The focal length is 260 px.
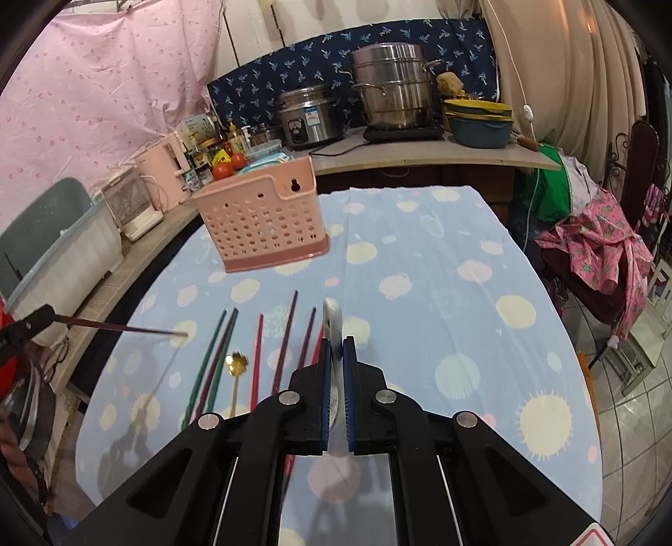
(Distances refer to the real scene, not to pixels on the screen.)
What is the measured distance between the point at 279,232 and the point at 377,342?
22.0cm

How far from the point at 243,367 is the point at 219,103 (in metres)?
1.461

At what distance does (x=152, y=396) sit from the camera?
0.257 m

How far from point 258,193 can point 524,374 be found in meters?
0.390

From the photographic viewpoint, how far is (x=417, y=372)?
23.2cm

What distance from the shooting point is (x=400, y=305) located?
11.75 inches

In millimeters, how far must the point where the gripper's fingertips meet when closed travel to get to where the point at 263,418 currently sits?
70

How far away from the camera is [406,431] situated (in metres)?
0.058

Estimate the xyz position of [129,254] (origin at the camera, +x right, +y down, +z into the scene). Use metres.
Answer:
(-0.569, -0.076, 0.543)

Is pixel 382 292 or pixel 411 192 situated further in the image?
pixel 411 192

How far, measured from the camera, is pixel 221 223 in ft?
1.205

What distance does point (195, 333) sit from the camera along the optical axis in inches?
13.00

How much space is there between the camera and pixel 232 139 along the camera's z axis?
103.6 centimetres

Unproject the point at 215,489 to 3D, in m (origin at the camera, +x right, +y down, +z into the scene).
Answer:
(-0.030, 0.051, 0.044)

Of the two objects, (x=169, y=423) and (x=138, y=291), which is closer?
(x=169, y=423)

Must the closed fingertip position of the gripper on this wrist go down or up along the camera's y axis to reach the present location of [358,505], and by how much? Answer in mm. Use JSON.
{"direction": "down", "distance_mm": 142}

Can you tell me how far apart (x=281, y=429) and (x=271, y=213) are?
0.338 metres

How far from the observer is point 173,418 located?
232 mm

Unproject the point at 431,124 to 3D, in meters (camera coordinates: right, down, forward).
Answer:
(0.336, -0.568, 0.766)

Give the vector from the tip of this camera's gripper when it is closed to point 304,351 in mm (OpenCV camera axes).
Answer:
(-37, 39, 148)

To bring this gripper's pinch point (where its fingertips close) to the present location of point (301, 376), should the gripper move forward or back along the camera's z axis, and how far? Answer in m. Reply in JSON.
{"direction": "back", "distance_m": 0.041}

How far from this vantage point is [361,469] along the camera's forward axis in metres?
0.175

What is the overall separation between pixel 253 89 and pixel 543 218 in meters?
1.427

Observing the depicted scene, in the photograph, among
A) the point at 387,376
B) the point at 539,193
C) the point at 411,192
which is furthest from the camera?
the point at 539,193

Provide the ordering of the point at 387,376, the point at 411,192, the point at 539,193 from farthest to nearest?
the point at 539,193 > the point at 411,192 > the point at 387,376

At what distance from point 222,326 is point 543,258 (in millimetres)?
961

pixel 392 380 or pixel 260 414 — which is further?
pixel 392 380
